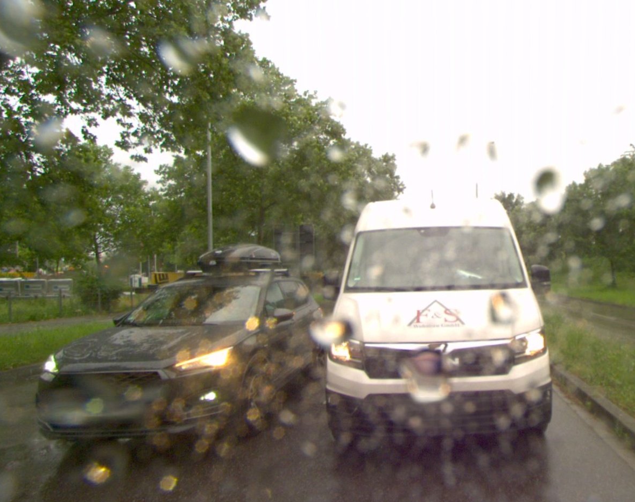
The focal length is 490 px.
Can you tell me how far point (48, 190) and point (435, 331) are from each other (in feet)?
41.1

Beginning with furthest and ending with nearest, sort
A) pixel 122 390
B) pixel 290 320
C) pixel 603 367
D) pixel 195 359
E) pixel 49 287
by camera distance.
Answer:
pixel 49 287
pixel 290 320
pixel 603 367
pixel 195 359
pixel 122 390

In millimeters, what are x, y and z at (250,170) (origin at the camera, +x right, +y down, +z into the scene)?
(-3122, -4199, 28124)

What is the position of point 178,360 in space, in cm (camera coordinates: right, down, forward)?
(-117, 101, 486)

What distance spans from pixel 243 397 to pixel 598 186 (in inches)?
1500

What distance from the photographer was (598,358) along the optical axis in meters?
6.60

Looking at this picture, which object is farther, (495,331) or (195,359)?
(195,359)

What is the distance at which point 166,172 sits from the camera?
2517 centimetres

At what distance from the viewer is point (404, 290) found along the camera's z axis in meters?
4.97

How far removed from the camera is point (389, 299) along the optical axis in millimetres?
4571

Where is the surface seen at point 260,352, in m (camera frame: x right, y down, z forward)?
(-0.53, 1.09, 5.47)

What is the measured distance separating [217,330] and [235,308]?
0.80 m

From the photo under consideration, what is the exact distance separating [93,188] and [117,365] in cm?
1113

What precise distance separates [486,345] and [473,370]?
0.80 feet

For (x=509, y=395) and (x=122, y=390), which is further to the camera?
(x=122, y=390)

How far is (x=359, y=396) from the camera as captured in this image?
12.3ft

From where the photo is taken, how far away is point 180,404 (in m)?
4.39

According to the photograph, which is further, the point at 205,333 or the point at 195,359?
the point at 205,333

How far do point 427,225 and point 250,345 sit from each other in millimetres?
2298

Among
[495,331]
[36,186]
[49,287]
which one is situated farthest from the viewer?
[49,287]

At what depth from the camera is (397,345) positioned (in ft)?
12.5

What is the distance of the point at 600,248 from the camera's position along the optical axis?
32.7 metres

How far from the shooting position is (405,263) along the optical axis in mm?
6010
